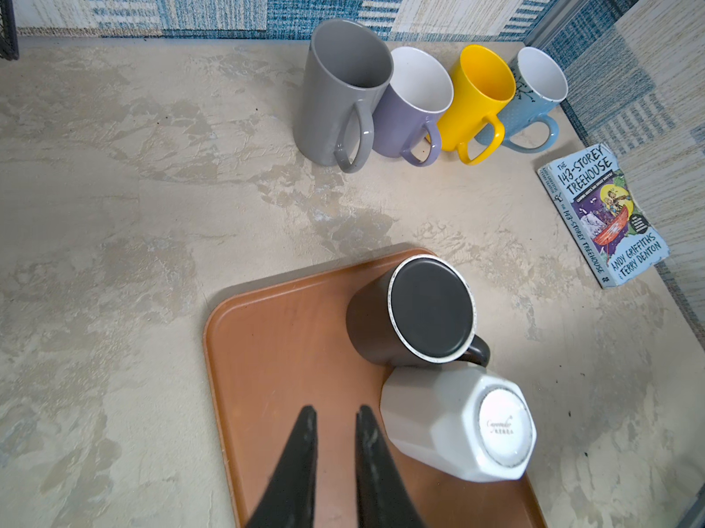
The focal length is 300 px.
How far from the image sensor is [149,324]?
0.253m

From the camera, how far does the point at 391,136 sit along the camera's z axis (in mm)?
355

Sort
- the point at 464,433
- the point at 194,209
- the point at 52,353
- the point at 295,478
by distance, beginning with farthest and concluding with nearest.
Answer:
1. the point at 194,209
2. the point at 52,353
3. the point at 464,433
4. the point at 295,478

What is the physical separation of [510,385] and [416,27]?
53.8cm

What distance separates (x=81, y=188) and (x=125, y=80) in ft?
0.423

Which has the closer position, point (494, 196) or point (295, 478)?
point (295, 478)

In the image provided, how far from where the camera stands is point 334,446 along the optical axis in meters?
0.273

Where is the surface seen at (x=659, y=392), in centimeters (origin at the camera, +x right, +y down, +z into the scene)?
(42.4, 16.6, 43.6)

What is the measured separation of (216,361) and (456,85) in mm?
380

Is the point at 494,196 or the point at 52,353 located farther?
the point at 494,196

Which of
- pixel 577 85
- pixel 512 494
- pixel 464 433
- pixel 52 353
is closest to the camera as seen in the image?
pixel 464 433

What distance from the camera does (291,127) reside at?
14.14 inches

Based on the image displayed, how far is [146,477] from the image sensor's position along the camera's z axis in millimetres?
225

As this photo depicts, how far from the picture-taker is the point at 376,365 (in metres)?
0.308

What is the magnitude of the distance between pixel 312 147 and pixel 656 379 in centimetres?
55.9

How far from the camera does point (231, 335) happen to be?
26.9 centimetres

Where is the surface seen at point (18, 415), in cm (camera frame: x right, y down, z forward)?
(-24.6, 10.5, 20.9)

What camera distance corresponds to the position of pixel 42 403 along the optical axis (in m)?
0.216

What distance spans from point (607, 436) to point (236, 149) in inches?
21.68

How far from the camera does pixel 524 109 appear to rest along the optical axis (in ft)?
1.260

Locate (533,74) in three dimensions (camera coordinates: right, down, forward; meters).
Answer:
(0.242, -0.238, 0.400)

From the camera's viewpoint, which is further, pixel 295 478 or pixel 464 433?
pixel 464 433

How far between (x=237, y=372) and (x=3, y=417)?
0.161 m
